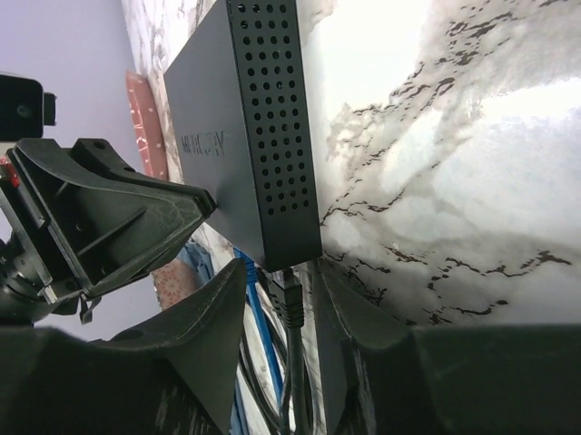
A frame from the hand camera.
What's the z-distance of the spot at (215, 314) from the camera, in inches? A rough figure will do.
Roughly 3 in from the viewpoint.

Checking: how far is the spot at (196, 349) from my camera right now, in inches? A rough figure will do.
About 3 in from the camera.

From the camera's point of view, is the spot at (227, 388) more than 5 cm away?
yep

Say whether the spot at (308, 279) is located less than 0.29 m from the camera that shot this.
yep

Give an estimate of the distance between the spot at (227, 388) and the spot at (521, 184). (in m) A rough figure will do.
Close to 0.09 m.

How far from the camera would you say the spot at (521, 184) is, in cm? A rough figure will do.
Estimated at 7 cm.

